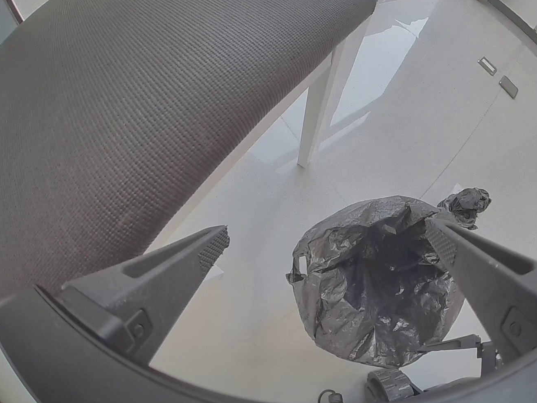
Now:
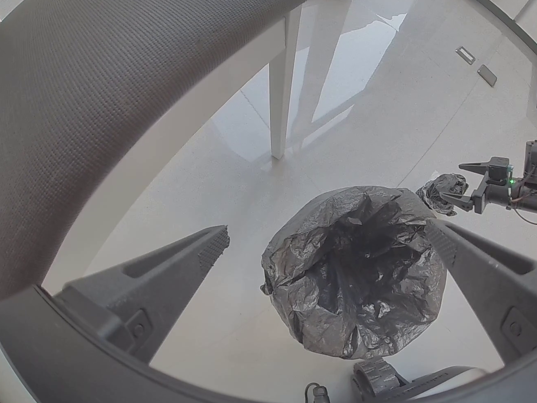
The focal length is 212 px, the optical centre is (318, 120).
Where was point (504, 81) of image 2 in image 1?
[525, 92]
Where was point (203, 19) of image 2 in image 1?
[280, 45]
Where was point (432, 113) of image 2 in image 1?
[454, 124]
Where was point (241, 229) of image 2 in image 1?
[259, 235]
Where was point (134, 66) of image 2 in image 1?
[213, 96]
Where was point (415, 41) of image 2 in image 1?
[438, 50]
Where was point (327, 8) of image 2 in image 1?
hidden
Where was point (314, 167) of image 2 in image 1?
[338, 176]
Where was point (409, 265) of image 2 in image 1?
[431, 281]
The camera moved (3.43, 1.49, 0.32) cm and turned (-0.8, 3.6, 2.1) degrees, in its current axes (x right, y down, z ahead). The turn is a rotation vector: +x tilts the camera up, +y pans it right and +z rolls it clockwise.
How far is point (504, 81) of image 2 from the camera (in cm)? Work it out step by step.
Match in image 1: (525, 92)
Lens distortion: too large to triangulate
Depth ≈ 100.9 cm
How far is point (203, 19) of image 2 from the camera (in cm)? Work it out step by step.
Match in image 1: (280, 45)
Lens distortion: too large to triangulate
Depth ≈ 9.8 cm
